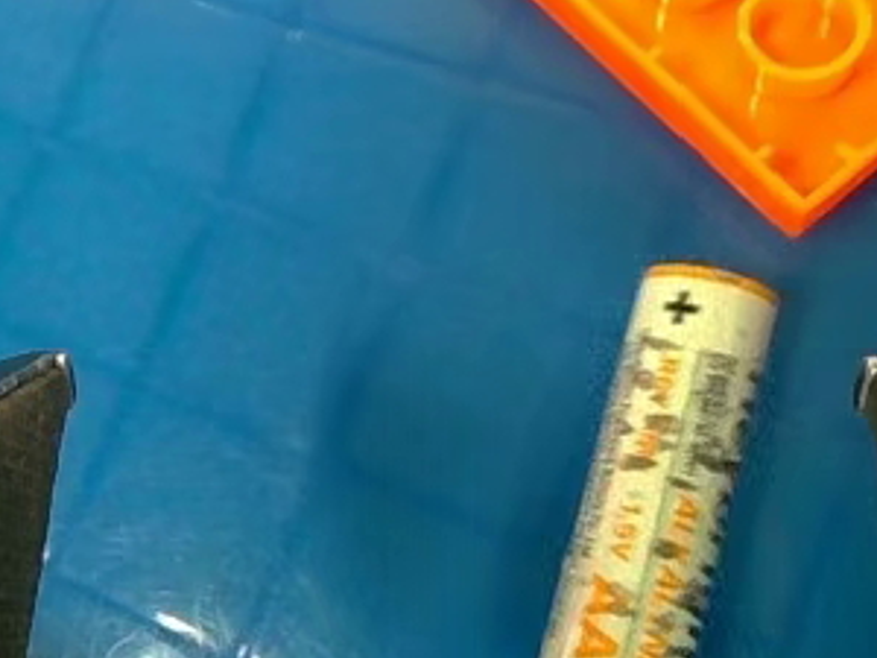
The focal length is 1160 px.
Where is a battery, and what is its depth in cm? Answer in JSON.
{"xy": [647, 536], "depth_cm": 11.1}
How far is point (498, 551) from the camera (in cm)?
12.7
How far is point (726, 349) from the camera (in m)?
0.113
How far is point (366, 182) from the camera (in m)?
0.144
